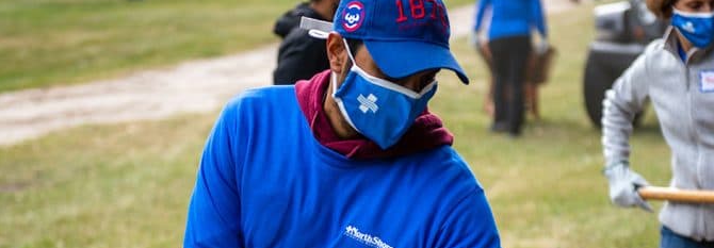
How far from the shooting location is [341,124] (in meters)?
2.82

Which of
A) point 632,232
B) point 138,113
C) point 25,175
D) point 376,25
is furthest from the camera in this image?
point 138,113

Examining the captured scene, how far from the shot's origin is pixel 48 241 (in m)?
9.36

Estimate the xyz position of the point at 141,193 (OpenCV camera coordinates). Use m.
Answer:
(-1.77, 0.57, 11.01)

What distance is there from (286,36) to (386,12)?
3.00 meters

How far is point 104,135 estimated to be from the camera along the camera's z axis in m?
14.3

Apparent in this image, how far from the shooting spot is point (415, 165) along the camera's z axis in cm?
281

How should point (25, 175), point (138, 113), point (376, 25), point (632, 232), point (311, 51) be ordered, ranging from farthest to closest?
point (138, 113), point (25, 175), point (632, 232), point (311, 51), point (376, 25)

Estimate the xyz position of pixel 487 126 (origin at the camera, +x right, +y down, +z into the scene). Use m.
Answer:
(1.41, 0.02, 14.41)

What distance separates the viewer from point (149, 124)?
1498 cm

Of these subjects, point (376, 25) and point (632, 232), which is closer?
point (376, 25)

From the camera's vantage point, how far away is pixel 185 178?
1165 cm

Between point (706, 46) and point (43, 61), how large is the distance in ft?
55.8

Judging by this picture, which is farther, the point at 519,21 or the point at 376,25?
the point at 519,21

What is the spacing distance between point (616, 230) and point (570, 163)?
9.77 feet

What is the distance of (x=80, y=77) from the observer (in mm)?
19385

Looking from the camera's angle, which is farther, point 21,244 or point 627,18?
point 627,18

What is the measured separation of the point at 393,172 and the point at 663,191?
229 centimetres

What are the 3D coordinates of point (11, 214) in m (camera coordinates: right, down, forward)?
(-2.66, 0.70, 10.35)

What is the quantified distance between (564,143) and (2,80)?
30.4ft

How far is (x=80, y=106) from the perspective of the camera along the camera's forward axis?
1647cm

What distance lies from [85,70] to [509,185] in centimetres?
1048

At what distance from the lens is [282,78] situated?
5239mm
